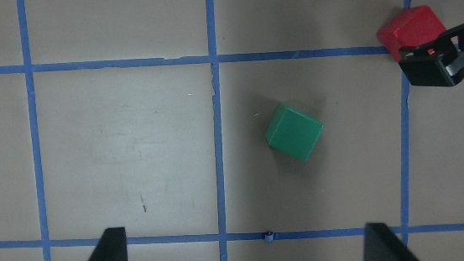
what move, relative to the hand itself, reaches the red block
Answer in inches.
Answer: Right by 8.4 inches / up by 4.0 inches / forward by 11.3 inches.
